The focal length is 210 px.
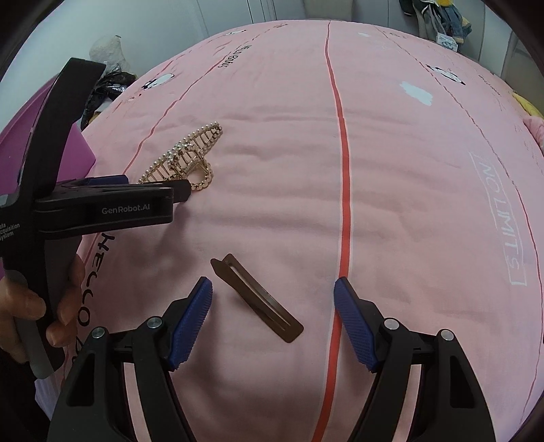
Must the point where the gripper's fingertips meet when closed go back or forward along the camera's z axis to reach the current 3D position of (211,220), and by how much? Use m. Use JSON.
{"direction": "forward", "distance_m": 0.025}

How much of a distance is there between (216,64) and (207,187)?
401mm

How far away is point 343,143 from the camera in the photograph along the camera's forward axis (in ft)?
0.565

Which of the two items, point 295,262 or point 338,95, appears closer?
point 295,262

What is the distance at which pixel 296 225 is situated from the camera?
141 mm

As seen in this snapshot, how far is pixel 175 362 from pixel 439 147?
10.88 inches

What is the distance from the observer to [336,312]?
111mm

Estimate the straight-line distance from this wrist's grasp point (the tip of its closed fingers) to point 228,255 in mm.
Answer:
39

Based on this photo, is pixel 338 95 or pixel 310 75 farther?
pixel 310 75

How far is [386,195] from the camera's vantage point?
0.141m

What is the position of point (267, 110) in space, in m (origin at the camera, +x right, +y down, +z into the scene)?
(-0.007, -0.142, 0.215)

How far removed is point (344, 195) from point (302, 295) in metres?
0.078

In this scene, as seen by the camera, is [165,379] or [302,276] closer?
[165,379]

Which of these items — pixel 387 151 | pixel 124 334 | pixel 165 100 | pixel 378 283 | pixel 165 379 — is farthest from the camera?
pixel 165 100

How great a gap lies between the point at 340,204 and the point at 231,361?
0.417 feet

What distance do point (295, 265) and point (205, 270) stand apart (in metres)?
0.061

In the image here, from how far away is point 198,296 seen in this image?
9.8 centimetres

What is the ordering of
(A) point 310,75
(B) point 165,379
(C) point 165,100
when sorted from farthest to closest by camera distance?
1. (C) point 165,100
2. (A) point 310,75
3. (B) point 165,379

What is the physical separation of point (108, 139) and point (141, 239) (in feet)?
0.912

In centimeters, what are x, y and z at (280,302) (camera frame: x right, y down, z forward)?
(0.4, 4.2, 11.9)

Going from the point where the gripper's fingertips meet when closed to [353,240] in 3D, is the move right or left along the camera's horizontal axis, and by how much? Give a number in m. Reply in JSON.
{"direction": "right", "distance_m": 0.051}

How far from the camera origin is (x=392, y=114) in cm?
18.9

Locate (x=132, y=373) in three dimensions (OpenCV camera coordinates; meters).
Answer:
(-0.106, 0.106, 0.103)

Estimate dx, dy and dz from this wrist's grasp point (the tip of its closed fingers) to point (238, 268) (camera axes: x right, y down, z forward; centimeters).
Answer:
(-2.4, -1.3, 0.4)

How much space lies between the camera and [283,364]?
0.334 ft

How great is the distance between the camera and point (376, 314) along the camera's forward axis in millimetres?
81

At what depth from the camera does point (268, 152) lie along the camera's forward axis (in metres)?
0.179
